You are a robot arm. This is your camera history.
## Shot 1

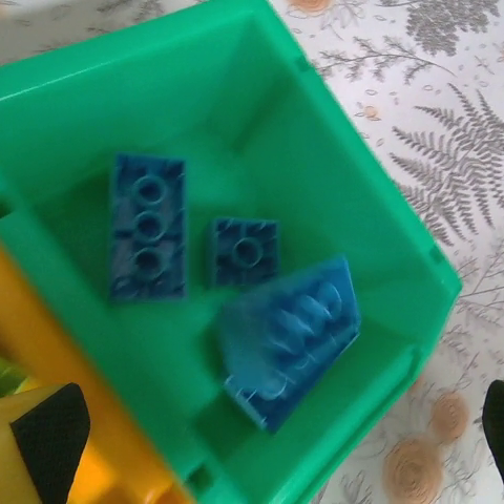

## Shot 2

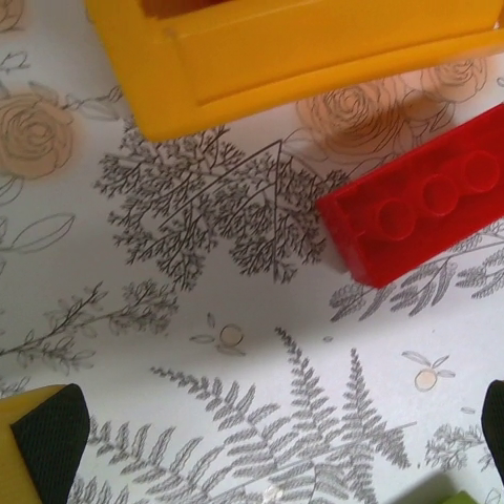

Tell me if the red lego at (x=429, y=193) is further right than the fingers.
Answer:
yep
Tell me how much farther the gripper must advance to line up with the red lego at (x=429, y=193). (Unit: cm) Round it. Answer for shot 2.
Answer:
5 cm
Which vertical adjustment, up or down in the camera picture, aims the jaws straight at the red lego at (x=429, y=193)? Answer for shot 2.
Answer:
up
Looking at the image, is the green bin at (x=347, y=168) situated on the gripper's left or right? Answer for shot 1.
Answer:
right
